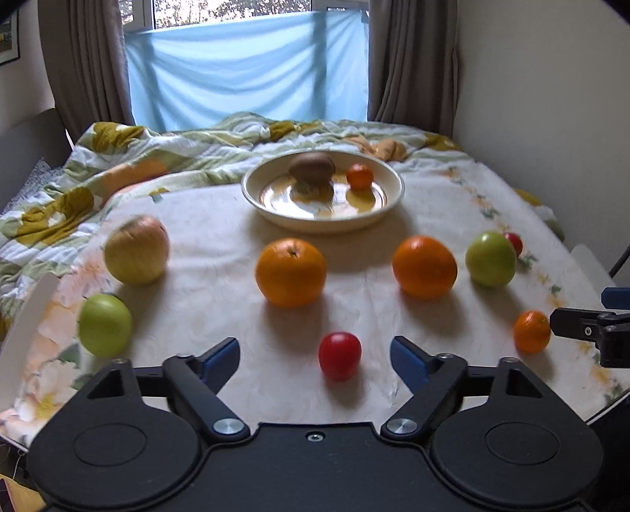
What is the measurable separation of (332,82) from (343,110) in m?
0.176

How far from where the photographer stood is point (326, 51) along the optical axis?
116.0 cm

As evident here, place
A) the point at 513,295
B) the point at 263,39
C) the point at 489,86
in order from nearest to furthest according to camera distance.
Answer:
the point at 513,295 → the point at 489,86 → the point at 263,39

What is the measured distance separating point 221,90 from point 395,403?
1580 millimetres

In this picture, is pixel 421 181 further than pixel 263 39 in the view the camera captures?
No

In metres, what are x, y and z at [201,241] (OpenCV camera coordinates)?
(-0.125, -0.038, 0.303)

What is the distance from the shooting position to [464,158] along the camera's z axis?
0.887 metres

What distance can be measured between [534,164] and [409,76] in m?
0.752

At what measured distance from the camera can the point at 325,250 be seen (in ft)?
0.953

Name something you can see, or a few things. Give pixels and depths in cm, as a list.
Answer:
- yellow-pink apple [137, 249]: 22.4 cm
- floral cloth [220, 251]: 28.9 cm
- kiwi [312, 168]: 35.1 cm
- small mandarin [360, 176]: 35.4 cm
- cream plate [323, 224]: 27.6 cm

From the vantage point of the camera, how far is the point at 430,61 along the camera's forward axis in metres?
1.053

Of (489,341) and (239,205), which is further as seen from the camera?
(239,205)

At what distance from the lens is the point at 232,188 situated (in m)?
0.392

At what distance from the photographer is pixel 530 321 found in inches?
7.52

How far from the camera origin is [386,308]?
0.777 ft

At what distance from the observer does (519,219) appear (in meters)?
0.336

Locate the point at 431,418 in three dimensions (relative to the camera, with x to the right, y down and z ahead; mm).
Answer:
(30, 37, 65)

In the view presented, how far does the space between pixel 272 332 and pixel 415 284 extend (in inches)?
4.69
